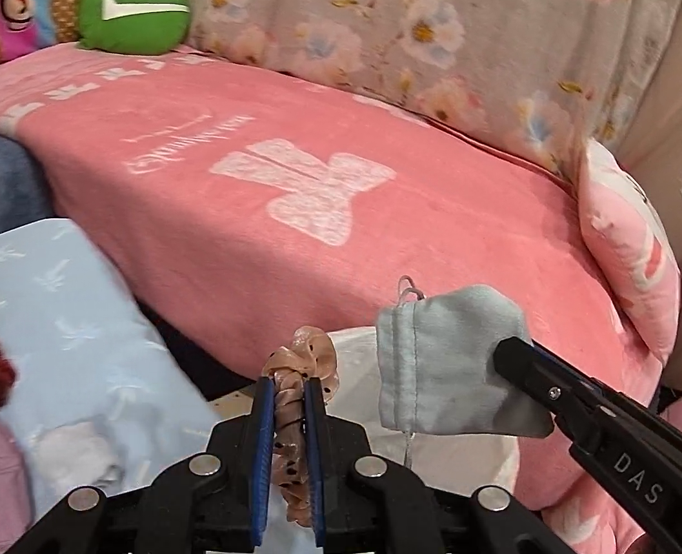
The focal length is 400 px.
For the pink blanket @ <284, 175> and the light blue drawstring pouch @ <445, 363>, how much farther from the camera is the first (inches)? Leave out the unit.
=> 14.5
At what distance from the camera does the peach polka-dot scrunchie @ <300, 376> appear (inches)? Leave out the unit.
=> 4.6
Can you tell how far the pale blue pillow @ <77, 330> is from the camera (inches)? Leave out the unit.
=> 12.5
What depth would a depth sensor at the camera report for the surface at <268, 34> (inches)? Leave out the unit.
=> 37.3
